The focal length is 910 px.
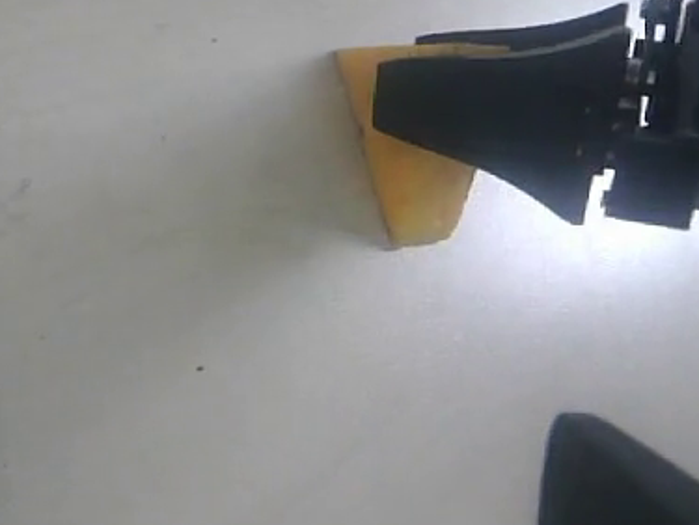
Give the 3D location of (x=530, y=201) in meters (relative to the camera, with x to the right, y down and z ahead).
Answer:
(0.075, -0.025, 0.391)

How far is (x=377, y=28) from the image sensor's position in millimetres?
346

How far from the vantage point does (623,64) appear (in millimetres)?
239

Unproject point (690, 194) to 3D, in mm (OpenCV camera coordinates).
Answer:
(85, -17, 238)

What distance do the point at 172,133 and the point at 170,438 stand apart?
0.087 meters

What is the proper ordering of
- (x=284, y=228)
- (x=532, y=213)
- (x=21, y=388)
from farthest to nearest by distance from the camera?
(x=532, y=213) → (x=284, y=228) → (x=21, y=388)

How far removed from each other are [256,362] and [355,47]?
0.132 metres

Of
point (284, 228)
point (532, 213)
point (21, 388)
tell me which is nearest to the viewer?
point (21, 388)

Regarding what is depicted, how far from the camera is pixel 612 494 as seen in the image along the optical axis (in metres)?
0.099

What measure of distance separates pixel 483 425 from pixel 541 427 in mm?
36

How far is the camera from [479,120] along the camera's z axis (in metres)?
0.257

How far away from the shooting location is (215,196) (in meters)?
0.263

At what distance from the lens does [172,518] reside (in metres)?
0.223

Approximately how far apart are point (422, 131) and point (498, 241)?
0.353ft

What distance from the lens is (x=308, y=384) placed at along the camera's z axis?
26.9 cm

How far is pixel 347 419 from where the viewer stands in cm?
27.6

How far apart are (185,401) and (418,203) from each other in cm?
11.2

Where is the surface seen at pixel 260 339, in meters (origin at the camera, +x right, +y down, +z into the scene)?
(-0.026, 0.022, 0.260)

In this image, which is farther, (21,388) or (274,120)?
(274,120)

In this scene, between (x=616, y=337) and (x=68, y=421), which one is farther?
(x=616, y=337)

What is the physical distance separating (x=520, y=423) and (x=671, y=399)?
12.6 centimetres

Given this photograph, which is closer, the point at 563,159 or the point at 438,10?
the point at 563,159

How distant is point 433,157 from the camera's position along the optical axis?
0.298 m
